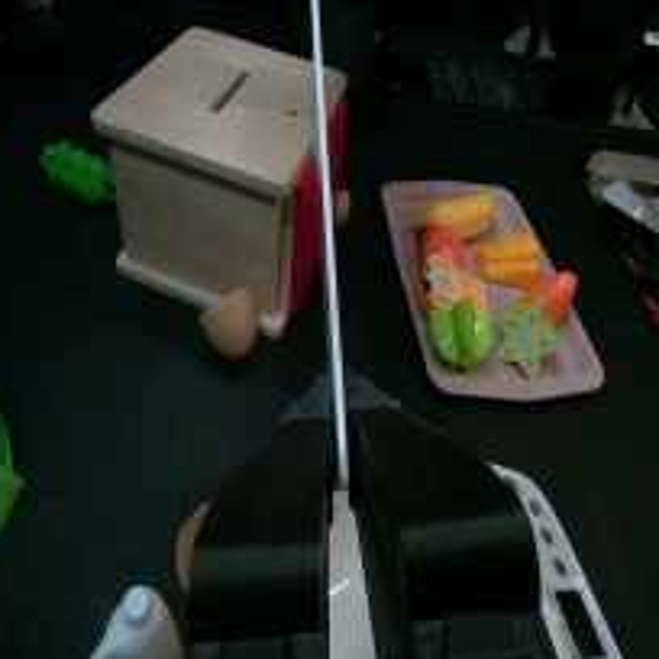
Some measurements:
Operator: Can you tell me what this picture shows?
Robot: It shows a view past a dark gripper towards a black surface with a slotted wooden box on the left and a tray of colourful toy produce on the right.
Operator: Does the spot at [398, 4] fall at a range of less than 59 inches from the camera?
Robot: yes
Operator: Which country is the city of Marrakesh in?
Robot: Morocco
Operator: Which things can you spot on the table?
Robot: I can see a wooden box with a slot in its top, a brown egg-like piece, a pinkish tray of toy fruit and vegetables, some green objects and a white bottle-like object.
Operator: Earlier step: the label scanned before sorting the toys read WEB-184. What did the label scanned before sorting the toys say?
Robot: The label read WEB-184.
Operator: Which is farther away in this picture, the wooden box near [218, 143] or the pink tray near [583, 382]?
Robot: Depth comparison of the wooden box near [218, 143] and the pink tray near [583, 382]: the farther is the pink tray.
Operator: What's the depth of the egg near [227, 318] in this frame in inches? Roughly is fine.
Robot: Seen from the camera, the egg near [227, 318] lies at a depth of 14 inches.
